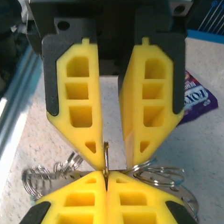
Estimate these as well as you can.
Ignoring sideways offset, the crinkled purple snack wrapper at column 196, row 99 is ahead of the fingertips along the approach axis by 30.7 cm.
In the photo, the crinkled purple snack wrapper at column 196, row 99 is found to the right of the gripper.
